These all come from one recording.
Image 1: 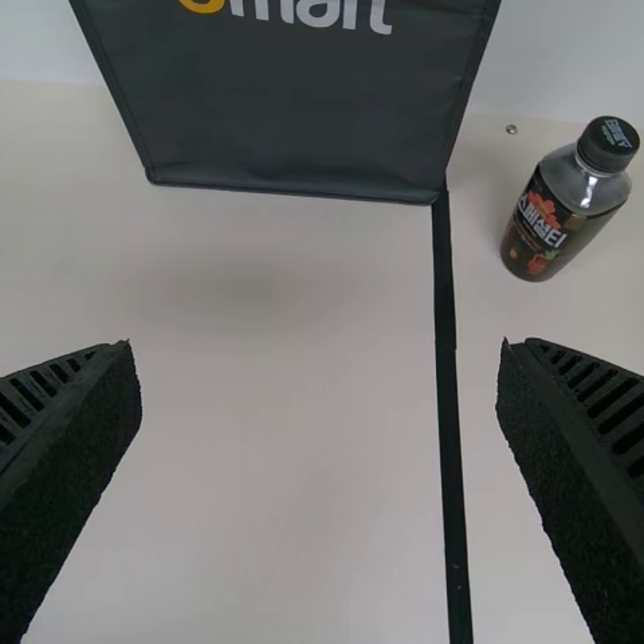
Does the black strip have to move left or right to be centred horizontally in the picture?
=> Left
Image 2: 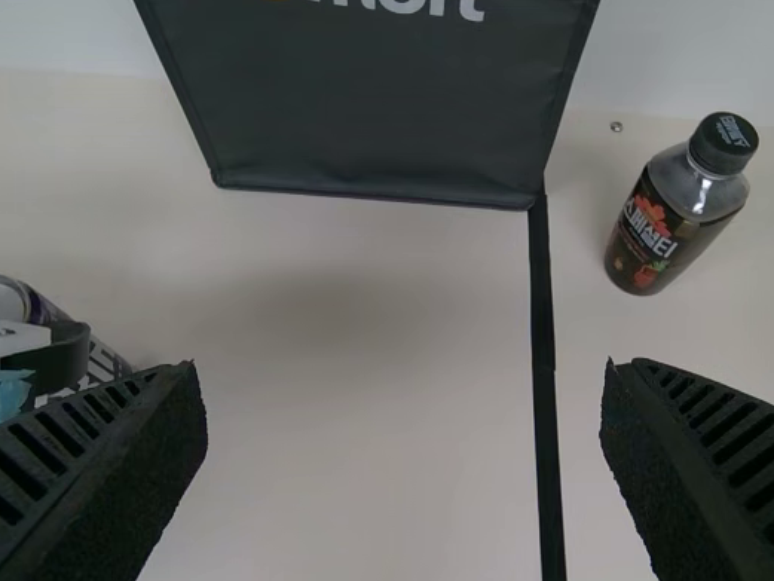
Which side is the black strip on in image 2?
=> Right
